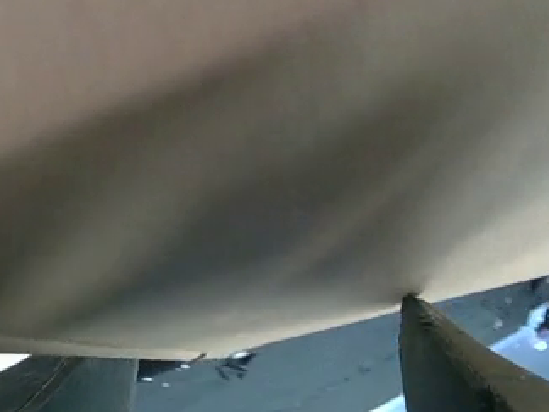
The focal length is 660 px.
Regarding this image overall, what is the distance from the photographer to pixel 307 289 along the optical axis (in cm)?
13.7

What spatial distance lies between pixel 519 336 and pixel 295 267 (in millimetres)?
426

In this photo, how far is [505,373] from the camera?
0.098 metres

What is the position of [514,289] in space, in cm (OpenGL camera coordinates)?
(15.6, -5.4, -43.0)

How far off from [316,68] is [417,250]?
66 millimetres

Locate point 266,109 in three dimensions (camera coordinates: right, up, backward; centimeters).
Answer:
(-0.1, 1.3, -8.7)

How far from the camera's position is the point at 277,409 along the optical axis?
0.329m

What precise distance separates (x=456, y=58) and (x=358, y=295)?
0.067 m

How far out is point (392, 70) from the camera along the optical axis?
0.091 metres

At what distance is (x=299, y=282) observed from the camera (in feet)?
0.440

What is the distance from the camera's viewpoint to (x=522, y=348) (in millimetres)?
529

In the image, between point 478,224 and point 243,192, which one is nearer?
point 243,192

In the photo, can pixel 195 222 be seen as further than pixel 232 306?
No

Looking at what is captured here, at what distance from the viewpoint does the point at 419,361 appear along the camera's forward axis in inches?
4.94

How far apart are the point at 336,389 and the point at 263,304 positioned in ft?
0.776

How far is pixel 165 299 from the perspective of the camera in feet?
0.378

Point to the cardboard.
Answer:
(222, 77)
